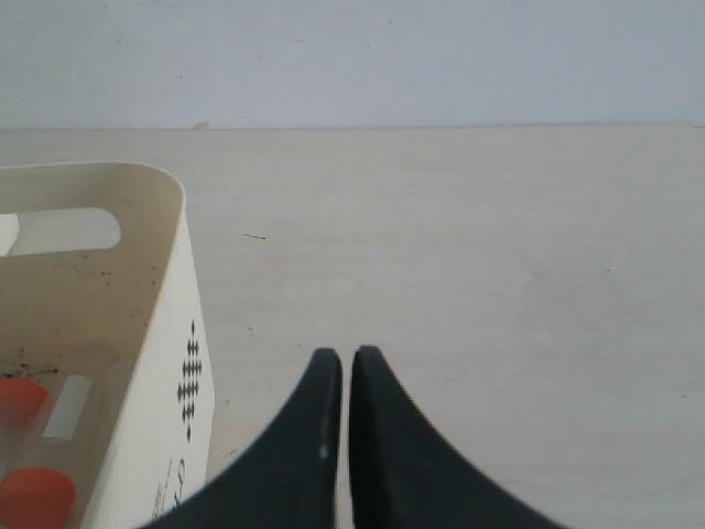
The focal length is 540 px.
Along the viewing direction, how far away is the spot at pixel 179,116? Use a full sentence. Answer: The z-distance from the camera to the spot at pixel 179,116 is 26.3 in.
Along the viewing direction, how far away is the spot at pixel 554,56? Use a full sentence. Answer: The z-distance from the camera to the spot at pixel 554,56 is 23.7 in.
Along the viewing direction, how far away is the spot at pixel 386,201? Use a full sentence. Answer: The z-distance from the camera to the spot at pixel 386,201 is 20.5 in.
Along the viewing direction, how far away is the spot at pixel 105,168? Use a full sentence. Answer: The z-distance from the camera to the spot at pixel 105,168 is 10.7 in.
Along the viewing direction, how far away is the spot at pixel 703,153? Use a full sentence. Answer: The z-distance from the camera to the spot at pixel 703,153 is 22.8 in.
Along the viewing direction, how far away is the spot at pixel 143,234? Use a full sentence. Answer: The z-distance from the camera to the spot at pixel 143,234 is 11.6 in.
